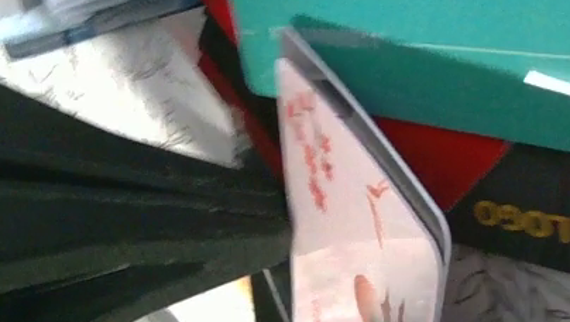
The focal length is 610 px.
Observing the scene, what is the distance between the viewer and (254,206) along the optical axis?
0.400 ft

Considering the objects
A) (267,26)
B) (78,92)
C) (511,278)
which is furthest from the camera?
(78,92)

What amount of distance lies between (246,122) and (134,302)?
4.2 cm

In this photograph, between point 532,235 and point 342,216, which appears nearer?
point 532,235

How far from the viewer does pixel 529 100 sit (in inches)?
2.76

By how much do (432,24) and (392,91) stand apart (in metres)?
0.013

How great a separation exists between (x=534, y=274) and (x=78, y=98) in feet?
0.602

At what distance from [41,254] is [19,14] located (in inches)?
4.43

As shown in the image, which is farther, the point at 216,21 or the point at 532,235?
the point at 216,21

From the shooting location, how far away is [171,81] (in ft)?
0.524

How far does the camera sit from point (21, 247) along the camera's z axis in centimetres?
10.2

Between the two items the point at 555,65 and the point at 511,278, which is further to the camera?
the point at 511,278

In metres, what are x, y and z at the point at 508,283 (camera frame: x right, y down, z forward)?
(0.033, 0.018, 0.086)

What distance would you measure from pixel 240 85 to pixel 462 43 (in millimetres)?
63

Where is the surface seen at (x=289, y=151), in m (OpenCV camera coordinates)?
(0.001, -0.002, 0.112)

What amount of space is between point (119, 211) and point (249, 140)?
0.035 m

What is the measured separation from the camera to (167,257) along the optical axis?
115 millimetres

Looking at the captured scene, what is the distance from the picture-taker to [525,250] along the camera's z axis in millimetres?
81

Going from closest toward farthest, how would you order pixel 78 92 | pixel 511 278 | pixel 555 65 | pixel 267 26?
pixel 555 65
pixel 511 278
pixel 267 26
pixel 78 92

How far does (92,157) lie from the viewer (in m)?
0.114

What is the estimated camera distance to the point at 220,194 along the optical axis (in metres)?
0.120

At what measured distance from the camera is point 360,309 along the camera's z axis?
0.335 feet

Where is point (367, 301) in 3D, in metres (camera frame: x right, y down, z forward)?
(0.014, 0.023, 0.099)
